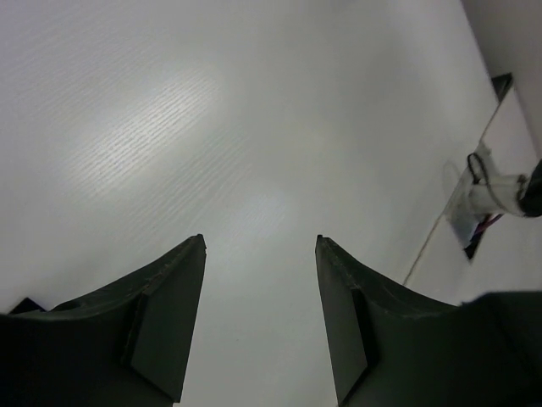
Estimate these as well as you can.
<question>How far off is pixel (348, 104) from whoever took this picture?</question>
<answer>From the viewpoint of this photo, pixel (348, 104) is 42.7 cm away.</answer>
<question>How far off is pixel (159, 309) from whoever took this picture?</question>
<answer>From the viewpoint of this photo, pixel (159, 309) is 9.2 cm away.</answer>
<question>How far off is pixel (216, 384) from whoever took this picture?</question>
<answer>From the viewpoint of this photo, pixel (216, 384) is 31.5 cm away.</answer>
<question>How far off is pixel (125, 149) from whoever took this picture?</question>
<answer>From the viewpoint of this photo, pixel (125, 149) is 27.3 cm away.</answer>
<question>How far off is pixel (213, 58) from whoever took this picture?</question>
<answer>From the viewpoint of this photo, pixel (213, 58) is 32.0 cm away.</answer>
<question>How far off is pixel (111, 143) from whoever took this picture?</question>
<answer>From the viewpoint of this photo, pixel (111, 143) is 26.7 cm away.</answer>
